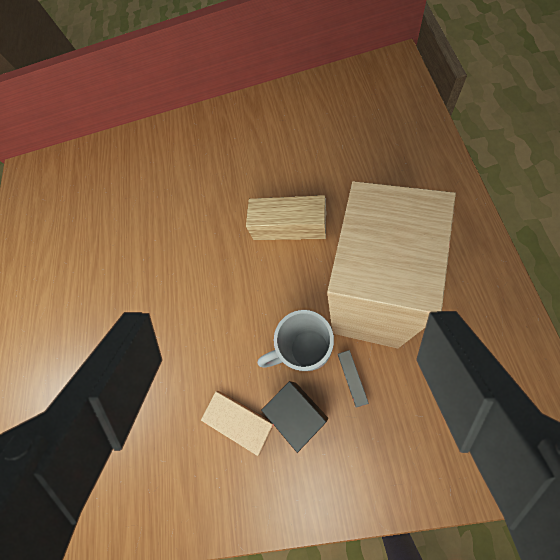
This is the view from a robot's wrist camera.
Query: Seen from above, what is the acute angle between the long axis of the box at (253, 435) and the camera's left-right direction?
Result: 27 deg.
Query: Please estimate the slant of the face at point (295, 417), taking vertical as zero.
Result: 90 deg.
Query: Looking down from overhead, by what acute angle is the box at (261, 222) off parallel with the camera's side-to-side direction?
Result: 4 deg.
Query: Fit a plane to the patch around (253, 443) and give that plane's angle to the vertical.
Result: 90 deg.
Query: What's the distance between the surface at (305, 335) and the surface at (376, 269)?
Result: 8.5 in.
